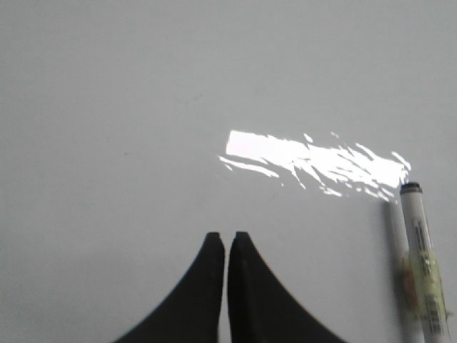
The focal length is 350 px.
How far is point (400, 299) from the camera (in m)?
0.255
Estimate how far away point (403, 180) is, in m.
0.296
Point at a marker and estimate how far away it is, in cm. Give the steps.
Location: (423, 259)
Edge pixels: (410, 265), (437, 261)
Apparent size = √((437 - 410)² + (265 - 261)²) = 27 px
Real size ≈ 1.8 cm
Depth = focal length · real size / apparent size = 350 · 1.8 / 27 = 23.3 cm
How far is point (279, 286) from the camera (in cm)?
8.3
